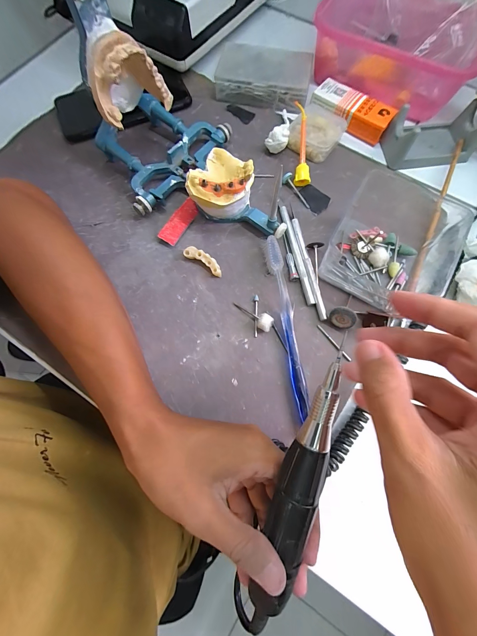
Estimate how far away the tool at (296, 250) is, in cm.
27.3
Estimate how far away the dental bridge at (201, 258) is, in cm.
26.7
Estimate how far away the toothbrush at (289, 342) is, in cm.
24.7
